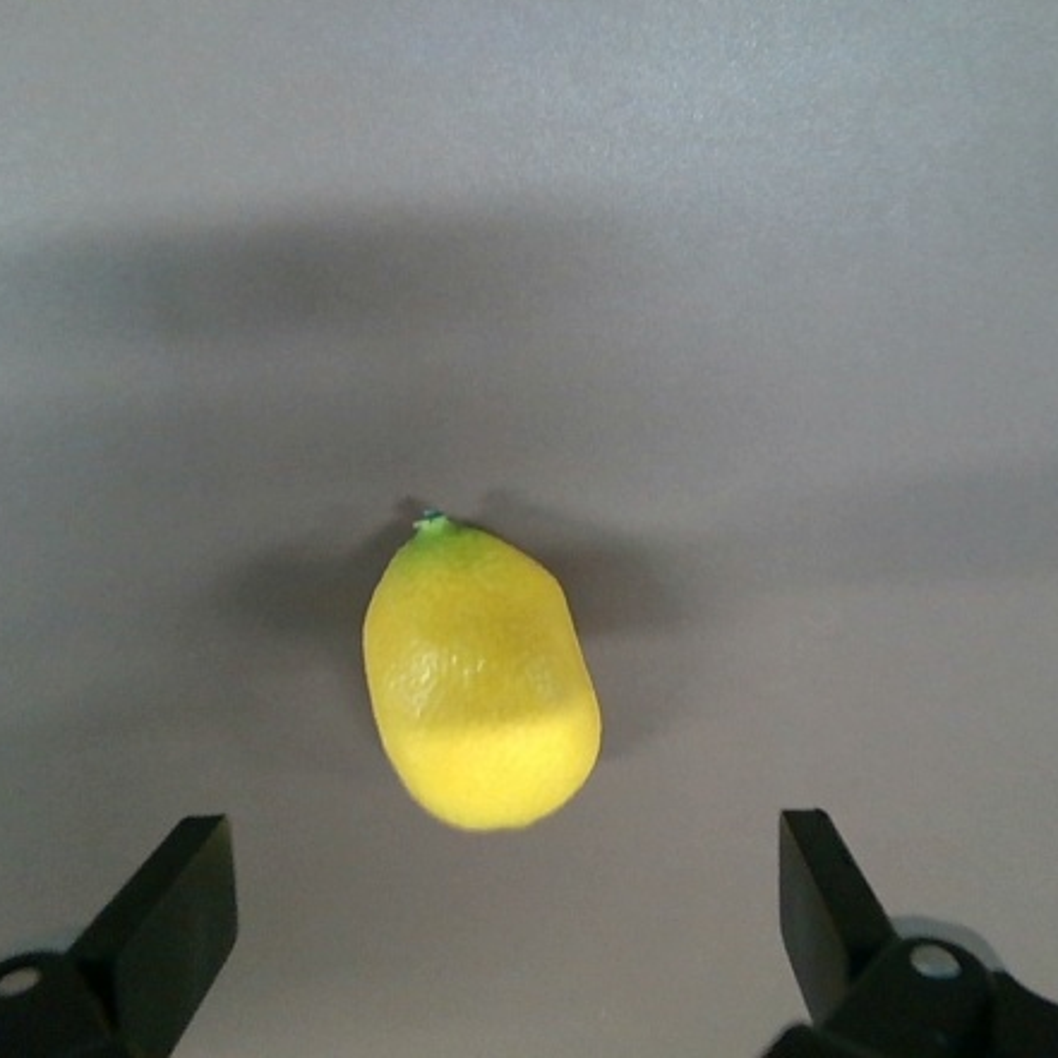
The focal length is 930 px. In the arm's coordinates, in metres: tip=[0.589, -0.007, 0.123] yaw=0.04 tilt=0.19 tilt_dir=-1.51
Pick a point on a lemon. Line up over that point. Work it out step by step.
Lemon: pixel (485, 711)
Where the gripper would land: (522, 629)
Gap right in the image: about -0.010 m
Gap up in the image: about -0.019 m
Image right, in the arm's axes = (cos(yaw), sin(yaw)) = (cos(0.04), sin(0.04)) = (0.999, 0.040)
Image up, in the arm's axes = (-sin(yaw), cos(yaw)) = (-0.040, 0.999)
Move = gap right * image right + gap up * image up = -0.010 * (0.999, 0.040) + (-0.019) * (-0.040, 0.999) = (-0.009, -0.019) m
New position = tip + move = (0.589, -0.007) + (-0.009, -0.019) = (0.580, -0.026) m
Length of the move = sqrt((-0.009)^2 + (-0.019)^2) = 0.021 m
Lined up before moving (within 0.02 m)? 0.021 >= 0.02, so no
